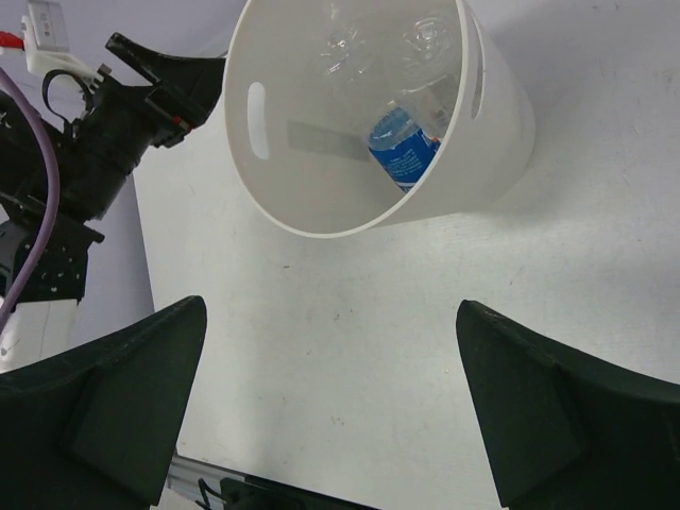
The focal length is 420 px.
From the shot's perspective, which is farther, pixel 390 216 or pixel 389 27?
pixel 389 27

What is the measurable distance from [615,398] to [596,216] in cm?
38.2

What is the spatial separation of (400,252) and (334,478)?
1.161 feet

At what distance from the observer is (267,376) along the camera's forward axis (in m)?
0.677

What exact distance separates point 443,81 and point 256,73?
0.484 feet

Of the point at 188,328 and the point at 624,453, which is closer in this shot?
the point at 624,453

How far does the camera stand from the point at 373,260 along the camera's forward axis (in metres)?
0.538

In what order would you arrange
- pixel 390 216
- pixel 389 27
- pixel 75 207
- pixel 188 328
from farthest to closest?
pixel 75 207 > pixel 389 27 > pixel 390 216 > pixel 188 328

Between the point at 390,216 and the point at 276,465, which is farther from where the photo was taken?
the point at 276,465

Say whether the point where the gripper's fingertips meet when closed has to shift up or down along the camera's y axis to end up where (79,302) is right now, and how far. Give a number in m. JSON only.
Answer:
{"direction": "down", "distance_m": 0.026}

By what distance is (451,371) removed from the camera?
1.597 feet

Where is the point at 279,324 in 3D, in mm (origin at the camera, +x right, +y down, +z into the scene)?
(-89, 110, 649)

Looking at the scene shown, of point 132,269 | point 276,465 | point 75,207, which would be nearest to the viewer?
point 75,207

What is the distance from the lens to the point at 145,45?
26.84 inches

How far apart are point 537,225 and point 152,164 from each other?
2.348 ft

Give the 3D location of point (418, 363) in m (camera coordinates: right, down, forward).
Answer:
(0.098, 0.135, 0.511)

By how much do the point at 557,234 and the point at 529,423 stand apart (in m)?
0.363

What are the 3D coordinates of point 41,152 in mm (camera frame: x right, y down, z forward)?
(-241, -82, 337)

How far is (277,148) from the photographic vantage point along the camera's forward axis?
1.166ft

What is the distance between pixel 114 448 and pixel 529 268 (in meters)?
0.417

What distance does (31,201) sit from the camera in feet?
1.115

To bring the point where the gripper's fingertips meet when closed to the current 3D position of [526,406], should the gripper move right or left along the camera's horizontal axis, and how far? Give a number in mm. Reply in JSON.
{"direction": "right", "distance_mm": 46}

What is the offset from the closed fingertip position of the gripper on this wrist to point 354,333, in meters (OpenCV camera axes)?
(0.025, 0.088, 0.416)

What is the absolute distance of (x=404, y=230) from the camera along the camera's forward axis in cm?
50.8

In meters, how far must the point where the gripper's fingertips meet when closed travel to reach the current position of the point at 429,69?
0.199

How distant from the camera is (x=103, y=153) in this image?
374mm

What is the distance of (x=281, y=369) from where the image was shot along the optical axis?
0.655 m
